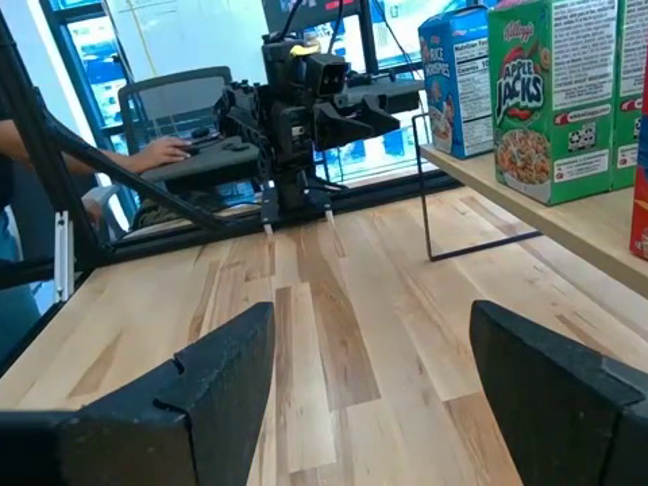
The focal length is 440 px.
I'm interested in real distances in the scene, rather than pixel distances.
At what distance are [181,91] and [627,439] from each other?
6.125 ft

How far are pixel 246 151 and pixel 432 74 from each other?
2.620ft

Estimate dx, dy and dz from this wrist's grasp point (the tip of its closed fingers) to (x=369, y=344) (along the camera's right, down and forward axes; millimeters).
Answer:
(30, 80, 314)

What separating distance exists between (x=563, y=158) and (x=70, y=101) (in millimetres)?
3825

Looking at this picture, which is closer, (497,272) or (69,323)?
(497,272)

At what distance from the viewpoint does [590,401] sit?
61 millimetres

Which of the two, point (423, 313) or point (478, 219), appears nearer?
point (423, 313)

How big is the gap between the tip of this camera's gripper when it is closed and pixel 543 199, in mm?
219

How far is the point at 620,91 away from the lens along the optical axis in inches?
9.77

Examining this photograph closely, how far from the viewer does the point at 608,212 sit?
25.1cm

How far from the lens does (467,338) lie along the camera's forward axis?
401 millimetres

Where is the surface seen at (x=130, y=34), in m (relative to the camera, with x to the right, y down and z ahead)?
(-1.320, -1.424, 3.014)

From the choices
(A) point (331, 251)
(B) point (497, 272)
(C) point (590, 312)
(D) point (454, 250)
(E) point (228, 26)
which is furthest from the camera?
(E) point (228, 26)

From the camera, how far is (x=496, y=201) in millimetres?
323

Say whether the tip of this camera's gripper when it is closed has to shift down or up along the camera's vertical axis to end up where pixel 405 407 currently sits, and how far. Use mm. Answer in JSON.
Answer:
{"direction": "down", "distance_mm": 110}

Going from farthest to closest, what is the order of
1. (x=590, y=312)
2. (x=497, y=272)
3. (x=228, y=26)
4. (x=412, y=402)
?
(x=228, y=26) > (x=497, y=272) > (x=590, y=312) > (x=412, y=402)

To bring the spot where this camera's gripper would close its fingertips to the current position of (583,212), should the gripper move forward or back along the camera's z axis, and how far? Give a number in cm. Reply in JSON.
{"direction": "forward", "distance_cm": 14.9}

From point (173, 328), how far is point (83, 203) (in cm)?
34.5

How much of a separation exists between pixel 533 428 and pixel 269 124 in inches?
25.80

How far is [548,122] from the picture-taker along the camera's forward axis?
25.4 centimetres

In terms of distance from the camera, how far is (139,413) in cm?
5.8

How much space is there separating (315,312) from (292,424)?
0.526ft

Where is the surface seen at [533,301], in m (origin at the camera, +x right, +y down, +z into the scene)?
(0.210, 0.059, 0.430)

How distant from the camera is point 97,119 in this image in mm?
3487

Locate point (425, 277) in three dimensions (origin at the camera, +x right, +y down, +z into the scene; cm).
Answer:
(12.1, 4.1, 51.5)

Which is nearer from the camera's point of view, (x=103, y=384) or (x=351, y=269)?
(x=103, y=384)

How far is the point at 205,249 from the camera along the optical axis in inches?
29.50
